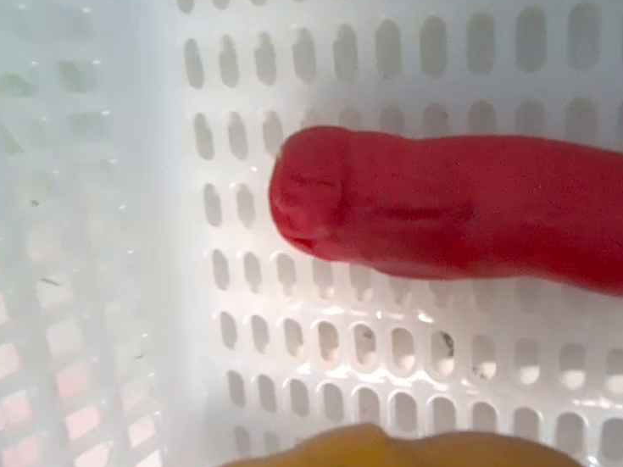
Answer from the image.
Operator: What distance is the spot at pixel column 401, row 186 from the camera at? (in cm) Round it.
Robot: 11
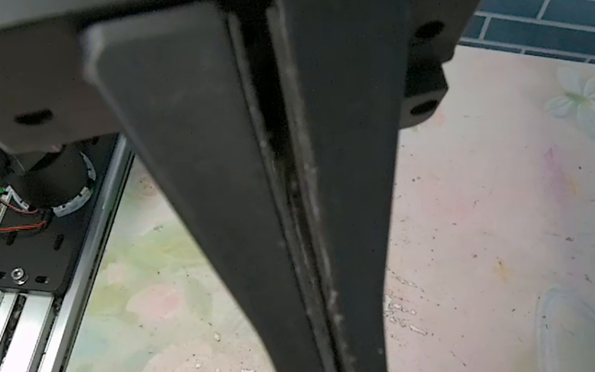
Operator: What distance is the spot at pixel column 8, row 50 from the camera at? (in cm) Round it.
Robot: 7
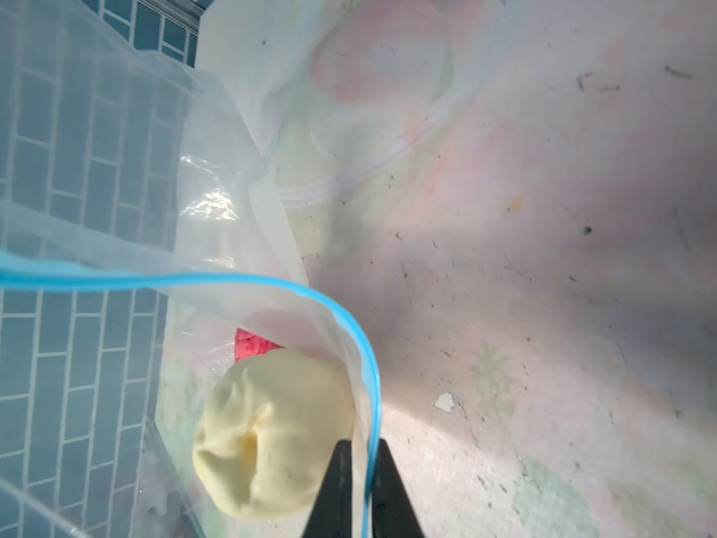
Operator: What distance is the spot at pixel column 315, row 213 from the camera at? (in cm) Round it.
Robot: 27
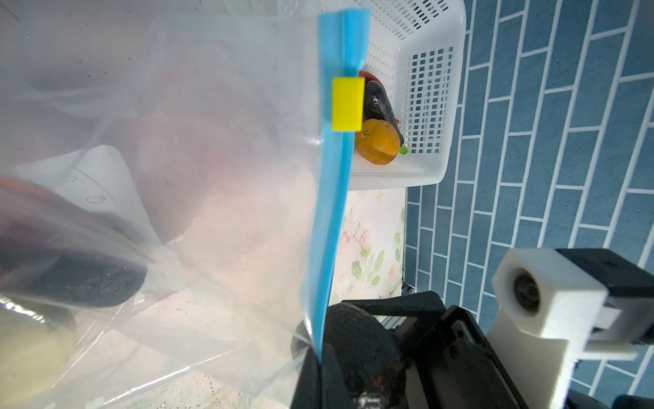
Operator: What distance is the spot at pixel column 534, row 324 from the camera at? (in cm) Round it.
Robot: 10
